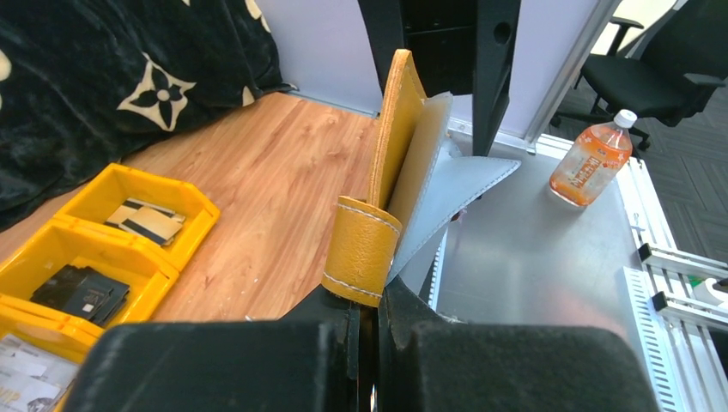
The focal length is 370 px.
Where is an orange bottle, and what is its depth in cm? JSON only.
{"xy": [588, 159], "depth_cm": 69.5}
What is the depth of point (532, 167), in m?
0.843
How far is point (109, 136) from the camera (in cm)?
61.8
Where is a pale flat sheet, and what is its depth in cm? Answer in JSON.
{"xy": [425, 146], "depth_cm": 11.1}
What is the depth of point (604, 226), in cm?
75.3
